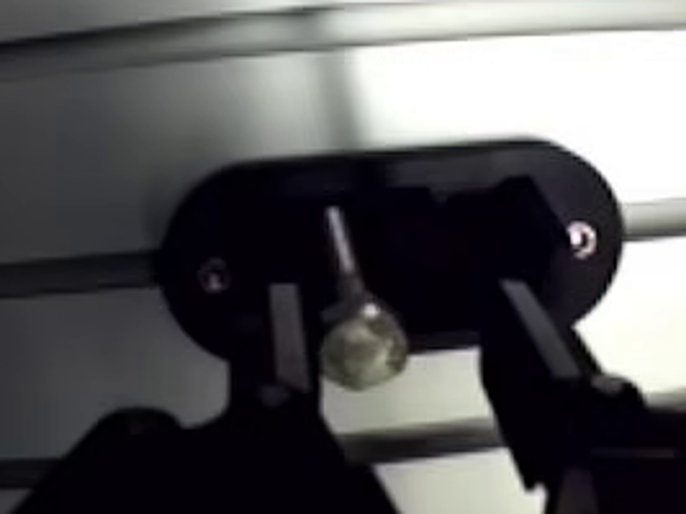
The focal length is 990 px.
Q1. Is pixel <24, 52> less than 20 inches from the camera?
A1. Yes

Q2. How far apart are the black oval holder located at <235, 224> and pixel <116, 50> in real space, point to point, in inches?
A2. 1.8 inches

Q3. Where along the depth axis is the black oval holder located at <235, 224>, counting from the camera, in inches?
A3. 8.3 inches

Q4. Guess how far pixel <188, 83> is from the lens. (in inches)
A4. 8.3 inches

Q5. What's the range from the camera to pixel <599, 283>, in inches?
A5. 8.8 inches

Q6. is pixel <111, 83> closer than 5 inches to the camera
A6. No

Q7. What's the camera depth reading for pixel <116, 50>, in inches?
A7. 8.2 inches

